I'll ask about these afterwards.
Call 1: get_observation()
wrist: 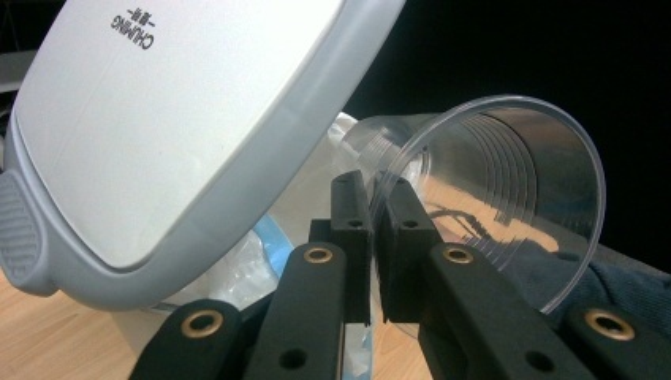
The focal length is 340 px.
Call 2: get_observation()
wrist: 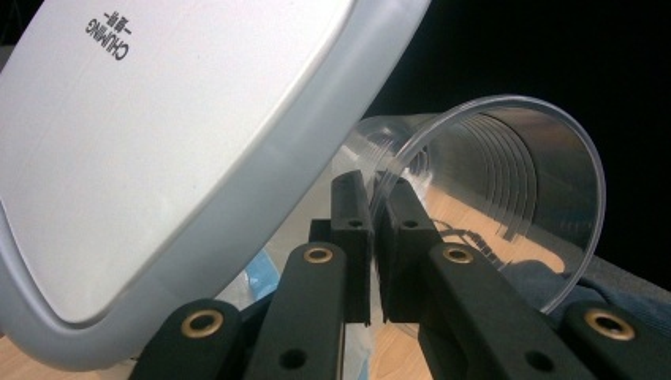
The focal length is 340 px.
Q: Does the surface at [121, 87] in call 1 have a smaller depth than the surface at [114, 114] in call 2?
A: no
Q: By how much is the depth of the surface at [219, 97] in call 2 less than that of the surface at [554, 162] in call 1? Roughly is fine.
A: 6 cm
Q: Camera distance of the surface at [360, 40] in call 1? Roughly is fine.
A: 10 cm
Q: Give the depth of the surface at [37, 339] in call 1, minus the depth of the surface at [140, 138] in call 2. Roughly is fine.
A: 25 cm
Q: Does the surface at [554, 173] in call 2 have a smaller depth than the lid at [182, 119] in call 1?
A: no
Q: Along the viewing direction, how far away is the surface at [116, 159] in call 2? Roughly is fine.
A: 10 cm
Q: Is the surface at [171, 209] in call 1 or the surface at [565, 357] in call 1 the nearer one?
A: the surface at [565, 357] in call 1
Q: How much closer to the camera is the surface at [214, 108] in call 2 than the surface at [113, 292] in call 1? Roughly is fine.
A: 2 cm
